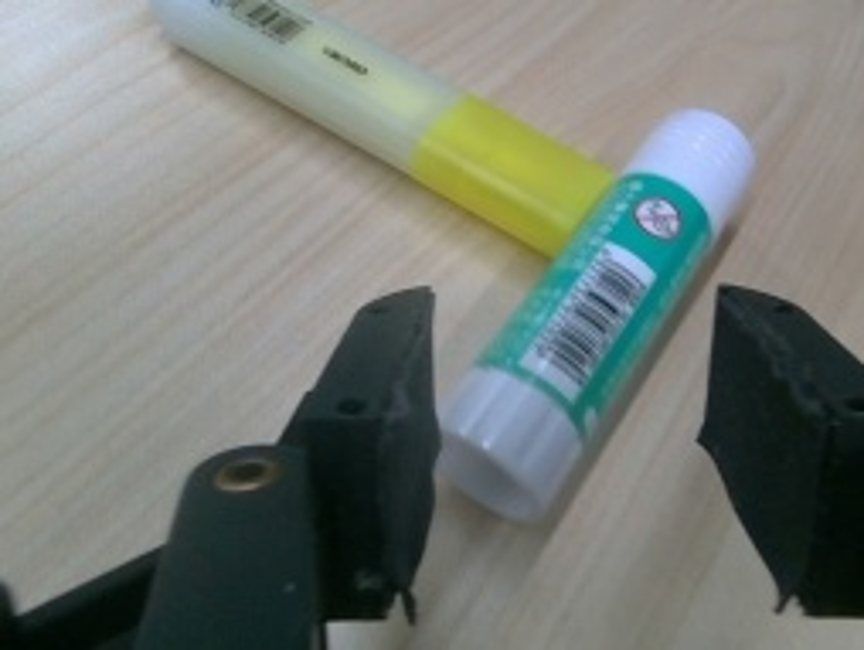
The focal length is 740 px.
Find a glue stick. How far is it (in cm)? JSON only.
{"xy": [596, 311], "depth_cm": 13.3}
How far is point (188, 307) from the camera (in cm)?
14.9
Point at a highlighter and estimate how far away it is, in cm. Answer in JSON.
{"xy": [369, 100], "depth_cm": 16.6}
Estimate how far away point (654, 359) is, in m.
0.16
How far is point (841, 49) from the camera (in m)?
0.23
